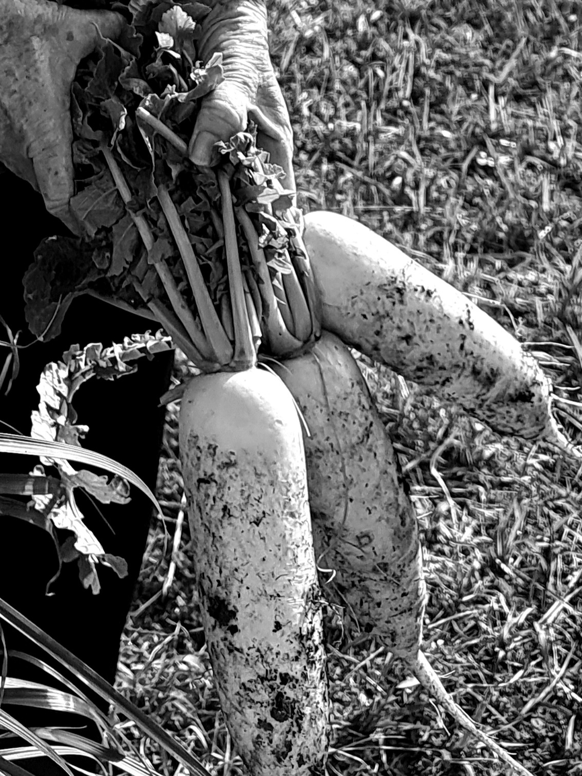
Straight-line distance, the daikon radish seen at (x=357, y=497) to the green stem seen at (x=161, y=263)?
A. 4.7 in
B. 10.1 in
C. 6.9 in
C.
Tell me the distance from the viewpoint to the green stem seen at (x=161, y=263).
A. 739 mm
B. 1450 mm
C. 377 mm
A.
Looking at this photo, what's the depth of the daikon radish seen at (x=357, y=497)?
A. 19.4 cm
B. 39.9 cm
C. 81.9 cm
C.
